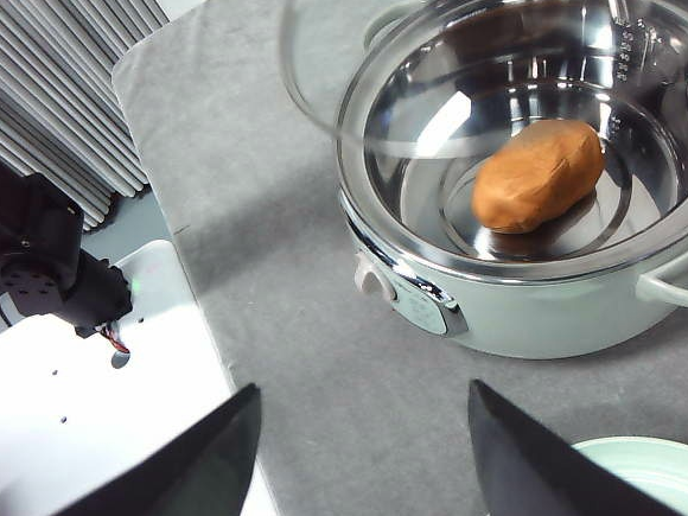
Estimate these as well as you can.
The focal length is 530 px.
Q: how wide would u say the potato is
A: 6.0 cm.
